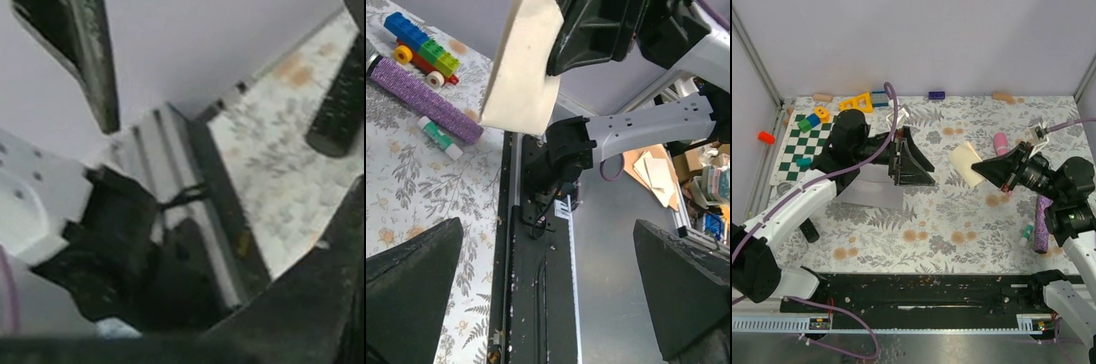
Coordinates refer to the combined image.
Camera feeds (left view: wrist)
Could you estimate how far point (57, 122) is from the camera? No need to be exact.
approx. 94 centimetres

As seen in the photo, which lies farther from the camera: point (317, 192) or point (143, 86)?
point (143, 86)

Is the camera more than 20 centimetres away from point (351, 257)?
no

Give me the range from the camera to point (296, 336). No need to be exact.
approx. 8 centimetres

